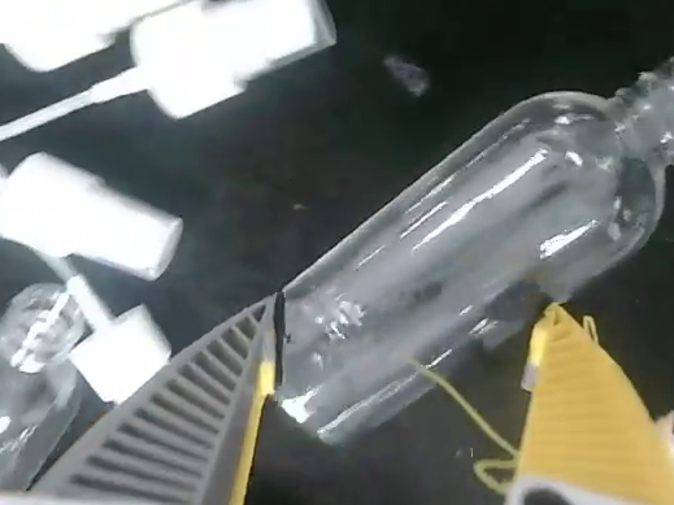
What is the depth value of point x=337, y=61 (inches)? 6.1
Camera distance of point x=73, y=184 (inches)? 6.8
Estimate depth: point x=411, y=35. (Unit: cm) 14.9
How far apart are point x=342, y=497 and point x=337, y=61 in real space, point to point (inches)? 5.7
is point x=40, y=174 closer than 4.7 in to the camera No
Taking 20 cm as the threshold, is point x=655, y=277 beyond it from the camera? No
